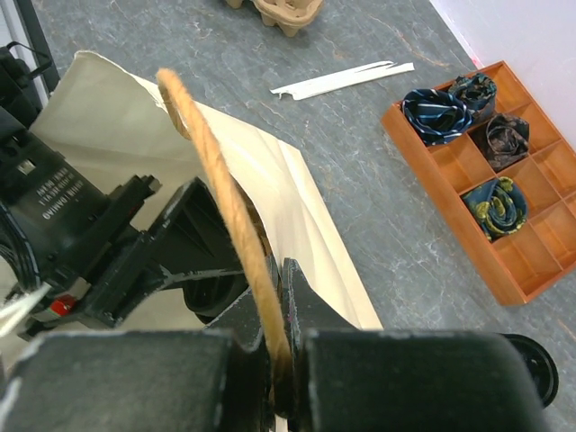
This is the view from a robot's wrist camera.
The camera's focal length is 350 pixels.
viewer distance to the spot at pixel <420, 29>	0.683 metres.
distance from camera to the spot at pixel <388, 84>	0.622 metres.
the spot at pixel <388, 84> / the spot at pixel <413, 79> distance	0.054 metres.
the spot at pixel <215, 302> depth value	0.267 metres.
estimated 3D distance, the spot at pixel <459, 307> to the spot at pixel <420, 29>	0.529 metres.
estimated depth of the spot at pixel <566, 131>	0.596 metres.
